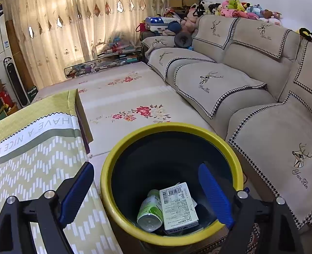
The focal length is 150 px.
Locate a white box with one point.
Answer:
(179, 206)

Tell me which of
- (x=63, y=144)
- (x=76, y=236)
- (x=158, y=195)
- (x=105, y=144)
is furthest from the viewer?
(x=105, y=144)

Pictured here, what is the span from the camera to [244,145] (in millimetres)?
617

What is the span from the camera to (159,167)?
0.339m

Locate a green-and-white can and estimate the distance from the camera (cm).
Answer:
(151, 210), 28.2 cm

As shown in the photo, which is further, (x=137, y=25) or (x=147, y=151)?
(x=137, y=25)

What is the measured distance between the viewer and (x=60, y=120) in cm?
24.4

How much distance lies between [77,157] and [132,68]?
6.408ft

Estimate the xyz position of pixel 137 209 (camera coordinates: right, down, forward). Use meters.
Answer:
(-0.041, 0.199, 0.322)

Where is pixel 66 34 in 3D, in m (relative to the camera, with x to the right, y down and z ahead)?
(-1.478, -1.566, 1.833)

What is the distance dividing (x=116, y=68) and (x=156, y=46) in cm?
70.2

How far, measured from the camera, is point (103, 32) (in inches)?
81.44

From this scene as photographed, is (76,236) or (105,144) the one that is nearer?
(76,236)

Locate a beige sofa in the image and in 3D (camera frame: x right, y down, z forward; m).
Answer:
(269, 91), at (0.858, -0.257, 0.867)

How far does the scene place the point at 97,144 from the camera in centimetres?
90.5

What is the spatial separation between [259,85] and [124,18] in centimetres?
228.2

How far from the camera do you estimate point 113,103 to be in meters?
1.284

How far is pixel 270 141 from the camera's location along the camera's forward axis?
1.677ft

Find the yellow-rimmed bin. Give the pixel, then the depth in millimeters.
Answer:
(123,155), 267 millimeters

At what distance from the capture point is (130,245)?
1.685 ft

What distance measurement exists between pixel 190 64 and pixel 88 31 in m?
1.972
